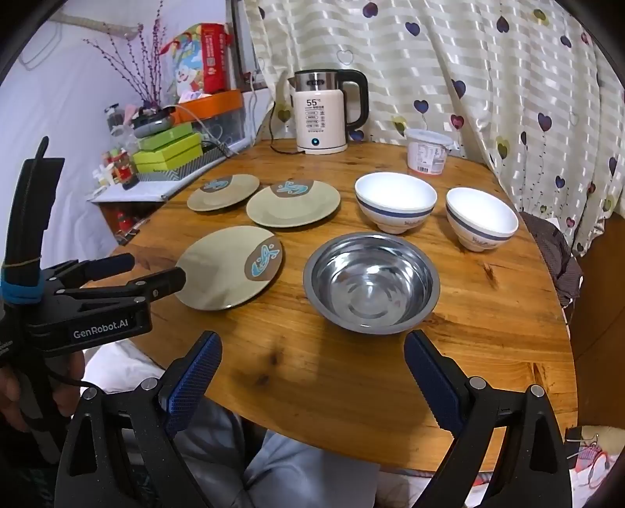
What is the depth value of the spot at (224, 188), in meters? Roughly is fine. About 0.46m from the camera.
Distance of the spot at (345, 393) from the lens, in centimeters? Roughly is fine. 18cm from the camera.
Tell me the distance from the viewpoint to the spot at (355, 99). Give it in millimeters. 545mm.
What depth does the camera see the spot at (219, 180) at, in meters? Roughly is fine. Around 0.48m.
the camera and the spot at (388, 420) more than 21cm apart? No
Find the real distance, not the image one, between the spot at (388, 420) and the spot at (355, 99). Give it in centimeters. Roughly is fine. Close to 70cm.
